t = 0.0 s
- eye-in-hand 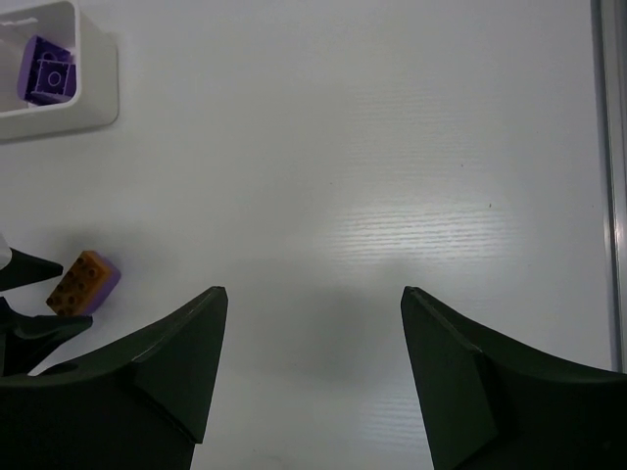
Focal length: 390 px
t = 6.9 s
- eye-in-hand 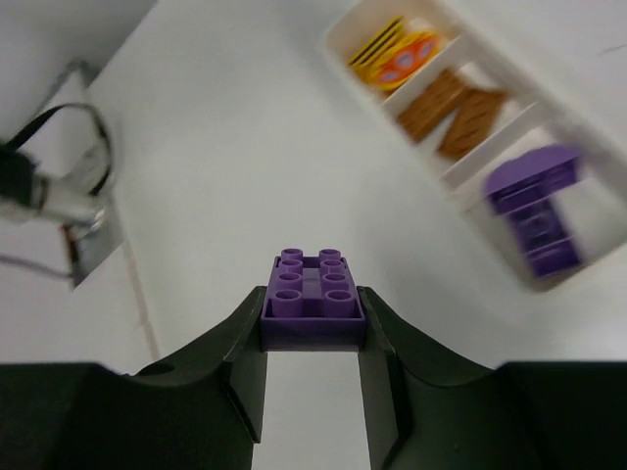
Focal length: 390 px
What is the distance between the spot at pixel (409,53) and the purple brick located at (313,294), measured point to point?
27.8 cm
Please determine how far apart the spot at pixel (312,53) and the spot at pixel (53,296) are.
53.9 cm
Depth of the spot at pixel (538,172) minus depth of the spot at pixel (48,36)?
-42.3 cm
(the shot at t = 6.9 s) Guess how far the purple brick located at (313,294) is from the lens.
12.8 cm
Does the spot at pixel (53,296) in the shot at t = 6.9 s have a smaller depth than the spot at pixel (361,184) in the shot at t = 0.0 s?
no
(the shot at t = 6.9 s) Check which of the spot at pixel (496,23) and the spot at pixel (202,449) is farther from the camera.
the spot at pixel (496,23)
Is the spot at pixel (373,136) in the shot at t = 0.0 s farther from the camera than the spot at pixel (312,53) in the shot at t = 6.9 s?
no
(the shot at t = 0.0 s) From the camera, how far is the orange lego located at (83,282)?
34.1 cm
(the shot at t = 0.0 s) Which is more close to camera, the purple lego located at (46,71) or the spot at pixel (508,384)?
the spot at pixel (508,384)
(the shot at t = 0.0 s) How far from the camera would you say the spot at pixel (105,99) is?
35.3 cm
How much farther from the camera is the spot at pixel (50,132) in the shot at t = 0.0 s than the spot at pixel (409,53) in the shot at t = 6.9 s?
6.4 cm
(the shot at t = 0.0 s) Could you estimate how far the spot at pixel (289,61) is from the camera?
34.6 cm
